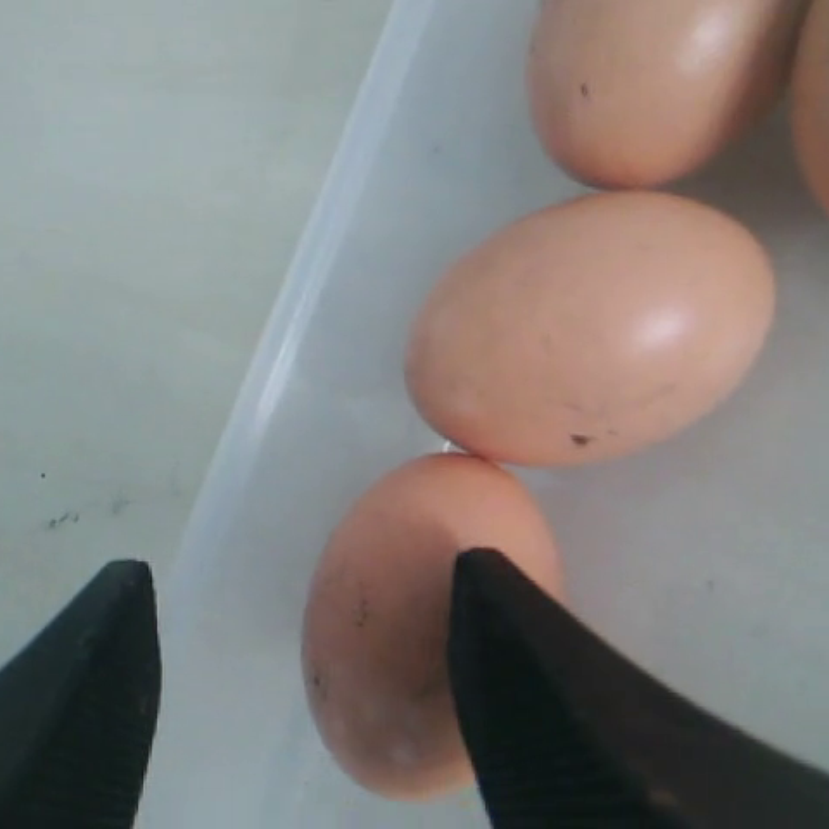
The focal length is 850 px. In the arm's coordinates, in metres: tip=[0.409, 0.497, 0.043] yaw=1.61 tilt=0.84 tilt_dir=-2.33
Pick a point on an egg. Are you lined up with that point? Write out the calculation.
Egg: pixel (607, 318)
Going straight down, the gripper lands at: (357, 616)
Error right in the picture ≈ 0.039 m
Error up in the picture ≈ 0.043 m
Picture right, in the arm's axes = (cos(yaw), sin(yaw)) = (cos(1.61), sin(1.61)) = (-0.039, 0.999)
Picture up, in the arm's axes = (-sin(yaw), cos(yaw)) = (-0.999, -0.039)
Move = error right * picture right + error up * picture up = 0.039 * (-0.039, 0.999) + 0.043 * (-0.999, -0.039) = (-0.044, 0.037) m
Target = tip + move = (0.409, 0.497) + (-0.044, 0.037) = (0.365, 0.534) m
Length of the move = sqrt((-0.044)^2 + 0.037^2) = 0.057 m
Lined up (within 0.02 m)? 0.057 >= 0.02, so no
